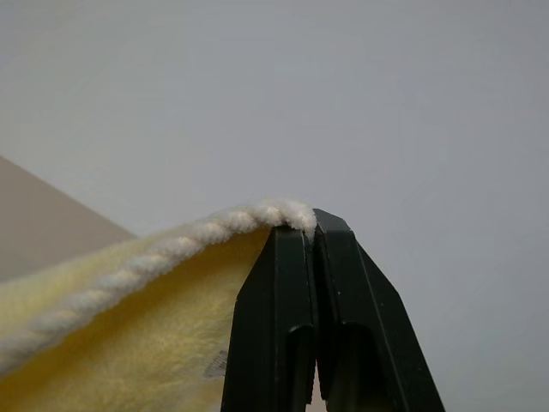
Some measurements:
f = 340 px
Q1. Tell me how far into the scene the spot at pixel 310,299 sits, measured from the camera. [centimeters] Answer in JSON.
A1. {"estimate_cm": 6.7}

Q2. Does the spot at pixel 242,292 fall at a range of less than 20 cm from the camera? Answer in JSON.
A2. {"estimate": true}

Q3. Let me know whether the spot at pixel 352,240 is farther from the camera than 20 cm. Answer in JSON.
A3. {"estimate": false}

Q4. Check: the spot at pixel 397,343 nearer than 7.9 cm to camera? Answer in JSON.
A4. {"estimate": true}

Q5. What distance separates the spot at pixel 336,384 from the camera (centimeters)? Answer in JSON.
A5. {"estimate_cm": 6.6}

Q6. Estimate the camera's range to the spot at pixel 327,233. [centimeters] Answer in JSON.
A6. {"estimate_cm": 7.8}

